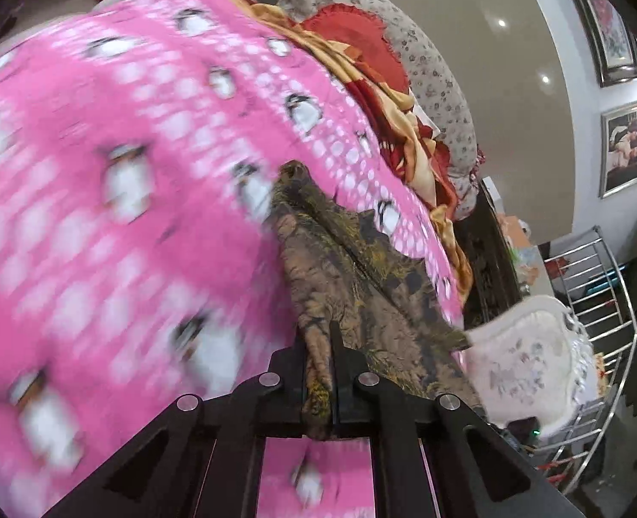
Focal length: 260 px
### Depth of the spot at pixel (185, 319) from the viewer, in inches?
Around 5.4 in.

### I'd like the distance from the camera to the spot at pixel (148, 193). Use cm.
Around 13.1 cm.

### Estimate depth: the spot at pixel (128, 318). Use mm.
Around 108 mm.

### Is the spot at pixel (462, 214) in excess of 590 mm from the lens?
Yep.

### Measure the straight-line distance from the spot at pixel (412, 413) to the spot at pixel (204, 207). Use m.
Around 0.167 m.

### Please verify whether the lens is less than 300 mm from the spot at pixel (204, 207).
Yep.

